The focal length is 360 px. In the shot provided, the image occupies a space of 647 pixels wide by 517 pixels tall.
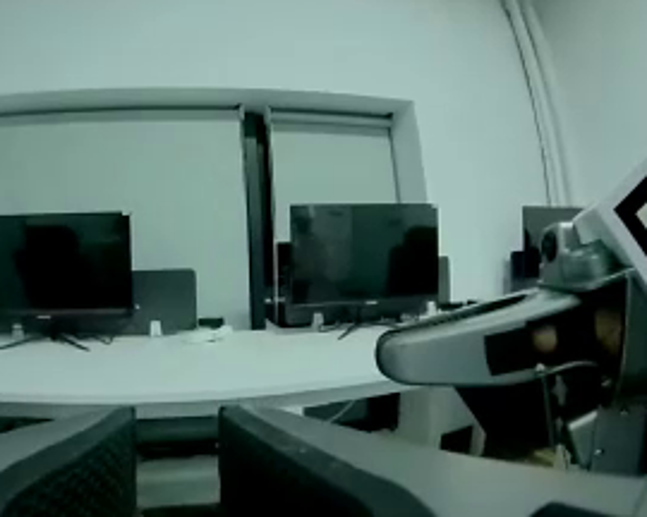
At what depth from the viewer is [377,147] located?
2.055 m

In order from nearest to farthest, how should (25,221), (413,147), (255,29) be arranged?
(25,221) < (255,29) < (413,147)

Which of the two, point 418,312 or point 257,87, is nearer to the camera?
point 257,87

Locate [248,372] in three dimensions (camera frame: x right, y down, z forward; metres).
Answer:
(-0.185, 0.303, 0.938)

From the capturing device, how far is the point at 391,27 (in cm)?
190.4

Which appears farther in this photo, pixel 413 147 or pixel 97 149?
pixel 413 147

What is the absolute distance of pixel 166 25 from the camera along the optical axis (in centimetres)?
136.0

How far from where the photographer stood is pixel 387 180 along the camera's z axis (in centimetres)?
207.3

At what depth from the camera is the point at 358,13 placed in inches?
71.38

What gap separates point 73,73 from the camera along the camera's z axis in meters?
1.171

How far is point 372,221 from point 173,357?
88.8 centimetres

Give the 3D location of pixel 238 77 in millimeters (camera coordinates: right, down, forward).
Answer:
(-339, -816, 1501)

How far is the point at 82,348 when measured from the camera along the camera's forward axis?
1.009 metres

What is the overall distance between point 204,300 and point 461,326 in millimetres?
1517

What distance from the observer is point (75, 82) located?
117.6 centimetres

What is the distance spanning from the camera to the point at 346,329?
1513 mm

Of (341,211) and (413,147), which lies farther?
(413,147)

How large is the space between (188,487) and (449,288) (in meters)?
1.509

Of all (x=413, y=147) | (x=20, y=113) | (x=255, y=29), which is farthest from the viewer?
(x=413, y=147)

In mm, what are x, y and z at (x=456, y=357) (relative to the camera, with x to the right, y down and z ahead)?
(68, 49, 192)

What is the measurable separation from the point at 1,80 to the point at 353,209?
5.231ft

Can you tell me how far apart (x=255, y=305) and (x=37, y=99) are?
140.0 cm

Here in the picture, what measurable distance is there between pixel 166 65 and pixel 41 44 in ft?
1.948
